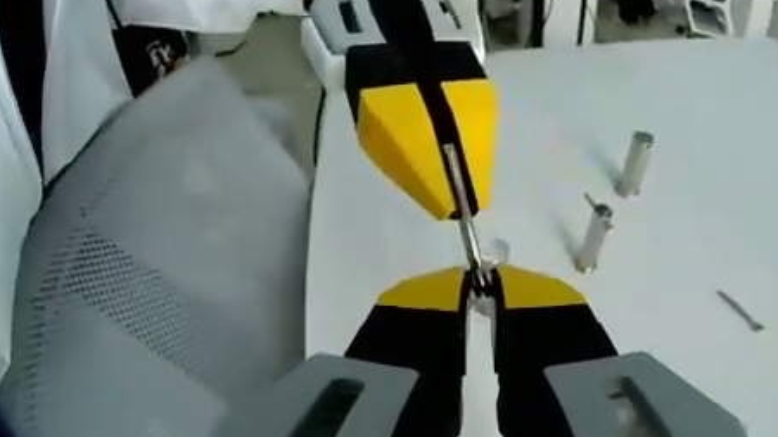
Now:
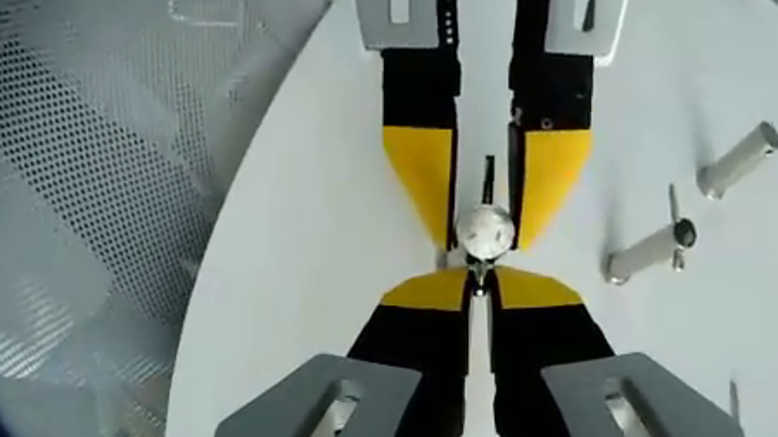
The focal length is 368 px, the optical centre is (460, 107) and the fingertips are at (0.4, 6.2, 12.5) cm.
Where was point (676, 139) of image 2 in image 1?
[586, 171]
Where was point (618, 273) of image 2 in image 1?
[587, 264]
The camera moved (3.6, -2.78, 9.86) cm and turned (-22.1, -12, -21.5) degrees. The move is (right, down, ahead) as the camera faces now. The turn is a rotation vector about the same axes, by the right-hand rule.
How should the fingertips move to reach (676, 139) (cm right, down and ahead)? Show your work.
In image 1: (586, 171)
Lens distortion: too large to triangulate
Estimated depth ~ 22.8 cm
Right of the camera ~ 15.4 cm
Down from the camera ~ 2.2 cm
Offset = (right, down, depth) - fingertips = (15.4, 2.2, 22.8) - (0.4, 6.2, 12.5) = (15.0, -4.0, 10.3) cm
Is that point where the fingertips would close? no
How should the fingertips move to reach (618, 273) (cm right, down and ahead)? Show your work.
In image 1: (587, 264)
Lens distortion: noticeable, but triangulation still works here
With the camera's turn undone = (587, 264) rotated by (22.1, 12, 21.5) degrees = (619, 170)
Disparity in y = 170 - 273 = -103 px
Pixels from centre = 170 - 107 = 63 px
Depth = (focal length * move down - pixels from centre * move ahead) / disparity = (368 * (-2.78) - 63 * 9.86) / (-103) = (-1023.04 - 621.18) / (-103) = -1644.22 / (-103) = 16.0 cm
Right of the camera ~ 7.9 cm
Down from the camera ~ 8.5 cm
Offset = (right, down, depth) - fingertips = (7.9, 8.5, 16.0) - (0.4, 6.2, 12.5) = (7.5, 2.3, 3.5) cm
Is that point where the fingertips would close? no
